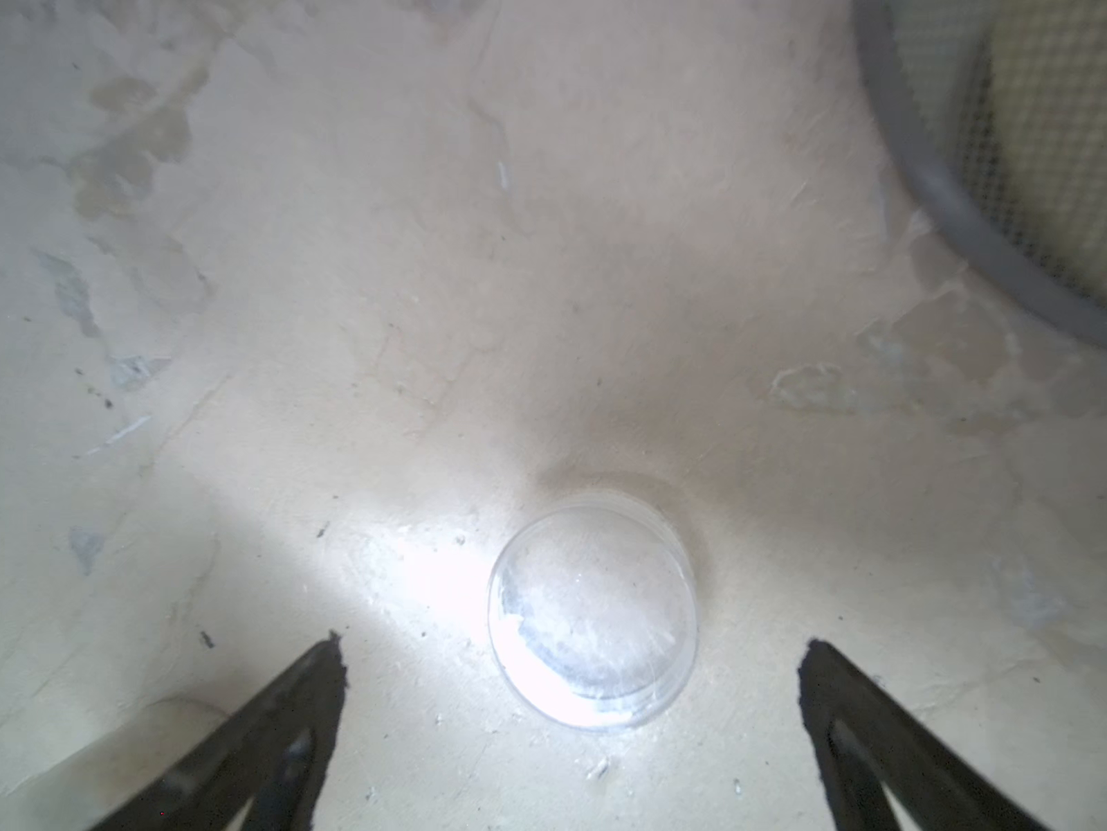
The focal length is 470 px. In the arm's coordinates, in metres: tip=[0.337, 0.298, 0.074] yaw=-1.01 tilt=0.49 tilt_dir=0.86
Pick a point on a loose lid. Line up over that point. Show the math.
Loose lid: at (596, 613)
Spot straight below the gripper: (603, 578)
Gap right in the picture: about -0.002 m
Gap up in the picture: about -0.011 m
Picture right, in the arm's axes = (cos(yaw), sin(yaw)) = (cos(-1.01), sin(-1.01)) = (0.532, -0.847)
Picture up, in the arm's axes = (-sin(yaw), cos(yaw)) = (0.847, 0.532)
Move = gap right * picture right + gap up * picture up = -0.002 * (0.532, -0.847) + (-0.011) * (0.847, 0.532) = (-0.010, -0.004) m
Target = tip + move = (0.337, 0.298) + (-0.010, -0.004) = (0.327, 0.294) m
Length of the move = sqrt((-0.010)^2 + (-0.004)^2) = 0.011 m
Lined up to begin with (within 0.02 m)? 0.011 < 0.02, so yes
